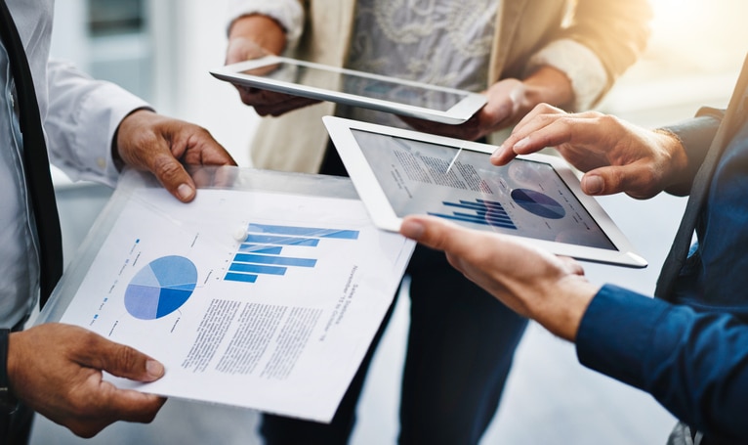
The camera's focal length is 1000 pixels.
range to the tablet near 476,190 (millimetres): 736
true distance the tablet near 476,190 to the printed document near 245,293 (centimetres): 18.5
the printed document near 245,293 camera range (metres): 0.720
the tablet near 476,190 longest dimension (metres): 0.244
